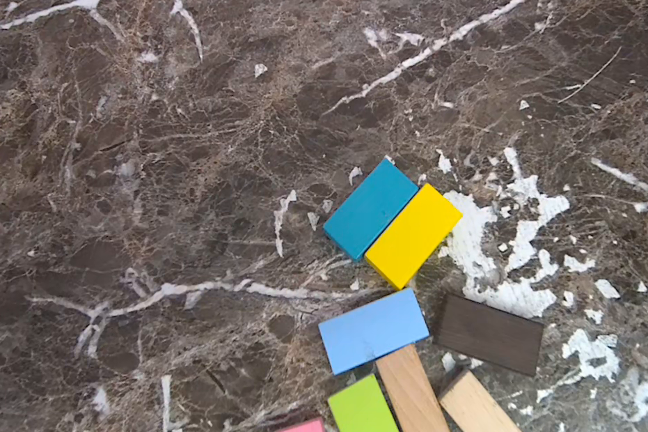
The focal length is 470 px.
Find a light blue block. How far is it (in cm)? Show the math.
Position in the image: (388, 323)
Opposite edges: (325, 350), (420, 312)
Size in the image = √((420 − 325)² + (350 − 312)²) = 102 px
True size ≈ 6.0 cm
Depth = focal length × true size / size in the image = 470 × 6.0 / 102 = 27.6 cm
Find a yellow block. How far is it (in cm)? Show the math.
Position in the image: (425, 221)
Opposite edges: (380, 274), (445, 199)
Size in the image = √((445 − 380)² + (274 − 199)²) = 99 px
True size ≈ 6.1 cm
Depth = focal length × true size / size in the image = 470 × 6.1 / 99 = 29.0 cm
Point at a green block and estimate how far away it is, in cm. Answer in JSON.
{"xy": [365, 419], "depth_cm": 26.2}
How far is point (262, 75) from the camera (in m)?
0.338
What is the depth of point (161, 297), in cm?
29.6
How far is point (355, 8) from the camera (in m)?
0.353
